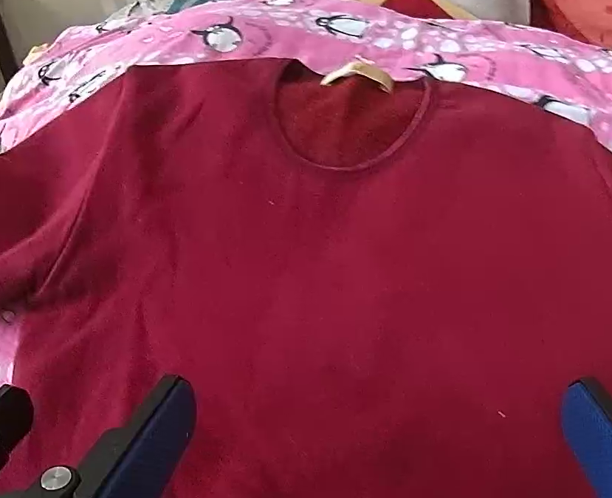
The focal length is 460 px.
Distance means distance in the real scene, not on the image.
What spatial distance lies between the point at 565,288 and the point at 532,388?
49mm

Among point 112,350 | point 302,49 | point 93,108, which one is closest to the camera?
point 112,350

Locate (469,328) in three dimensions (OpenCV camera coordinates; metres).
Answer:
(0.073, 0.036, 0.193)

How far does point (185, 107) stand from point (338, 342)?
179 mm

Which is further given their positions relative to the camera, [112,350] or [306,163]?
[306,163]

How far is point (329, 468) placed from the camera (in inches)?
6.86

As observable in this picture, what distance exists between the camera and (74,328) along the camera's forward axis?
0.24 meters

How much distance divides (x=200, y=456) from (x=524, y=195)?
206 millimetres

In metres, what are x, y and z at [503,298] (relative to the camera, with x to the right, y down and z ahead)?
(0.090, 0.023, 0.194)

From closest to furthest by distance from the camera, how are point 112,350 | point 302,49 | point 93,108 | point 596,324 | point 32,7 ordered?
point 596,324
point 112,350
point 93,108
point 302,49
point 32,7

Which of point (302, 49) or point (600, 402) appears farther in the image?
point (302, 49)

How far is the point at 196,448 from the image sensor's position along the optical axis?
0.19 meters

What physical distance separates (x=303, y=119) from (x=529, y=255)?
0.500 feet

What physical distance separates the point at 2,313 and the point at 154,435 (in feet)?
0.81

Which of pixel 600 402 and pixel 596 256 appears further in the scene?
pixel 596 256

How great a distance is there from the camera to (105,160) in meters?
0.27

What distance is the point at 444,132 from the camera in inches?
9.87

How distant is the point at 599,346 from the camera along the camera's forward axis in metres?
0.16

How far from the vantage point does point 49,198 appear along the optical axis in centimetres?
27.8

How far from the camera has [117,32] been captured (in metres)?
0.53

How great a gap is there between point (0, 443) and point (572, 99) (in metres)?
0.38

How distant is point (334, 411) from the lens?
190mm

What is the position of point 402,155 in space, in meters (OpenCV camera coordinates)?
(0.054, -0.053, 0.249)
